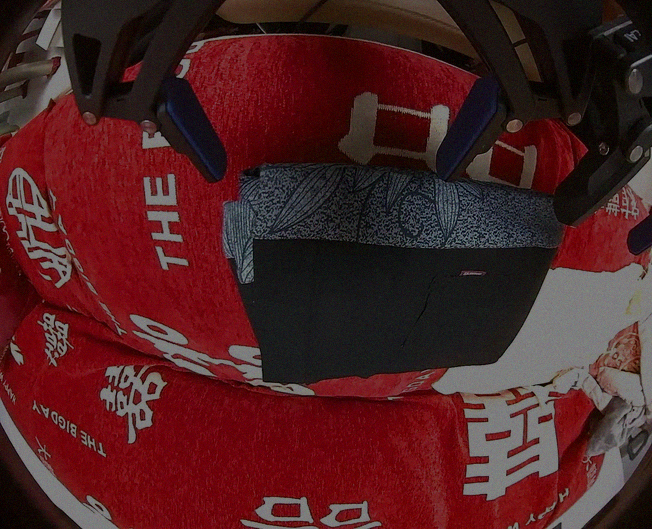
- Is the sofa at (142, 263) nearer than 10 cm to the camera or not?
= no
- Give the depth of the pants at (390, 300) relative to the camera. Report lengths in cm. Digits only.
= 18.8
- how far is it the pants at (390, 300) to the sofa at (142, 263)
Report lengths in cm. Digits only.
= 28.7
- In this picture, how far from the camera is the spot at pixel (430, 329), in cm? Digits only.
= 20.7
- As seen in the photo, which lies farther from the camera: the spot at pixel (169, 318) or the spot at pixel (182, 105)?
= spot at pixel (169, 318)
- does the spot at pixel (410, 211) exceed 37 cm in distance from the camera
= no
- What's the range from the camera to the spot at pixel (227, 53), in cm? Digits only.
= 14.4
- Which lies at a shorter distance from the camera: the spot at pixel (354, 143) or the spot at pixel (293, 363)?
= spot at pixel (354, 143)
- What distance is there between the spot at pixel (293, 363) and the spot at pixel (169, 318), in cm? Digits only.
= 21.3
